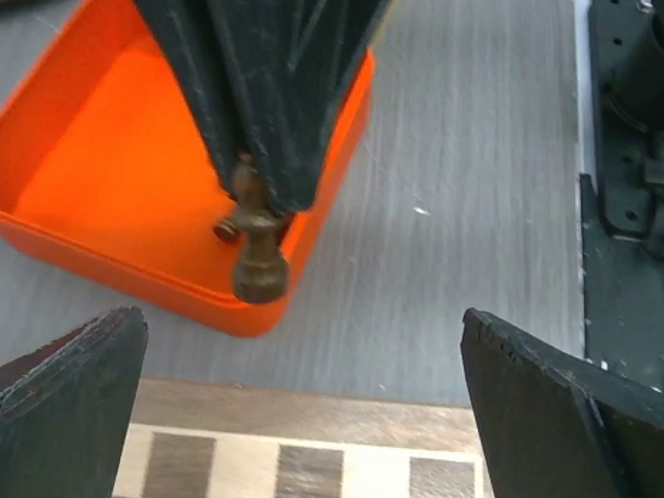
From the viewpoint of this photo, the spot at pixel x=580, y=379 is 9.6 centimeters away.
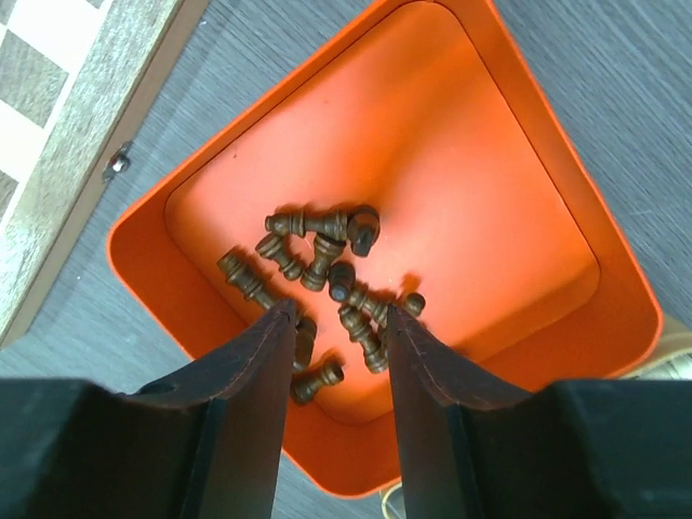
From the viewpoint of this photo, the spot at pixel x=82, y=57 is 18.3 centimeters away.
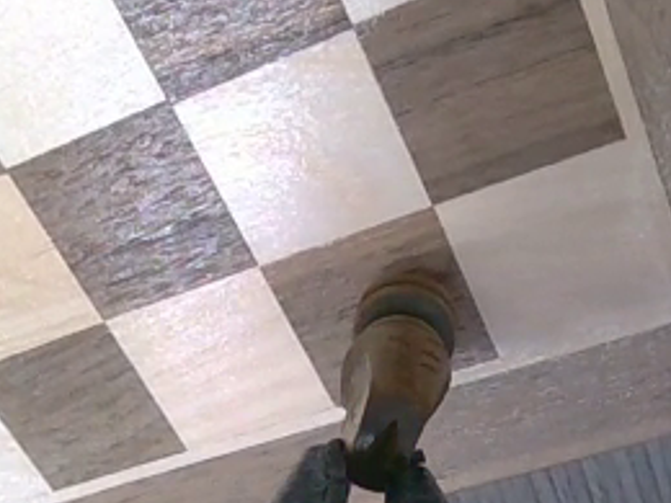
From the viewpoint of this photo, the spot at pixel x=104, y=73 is 15.5 centimeters away.
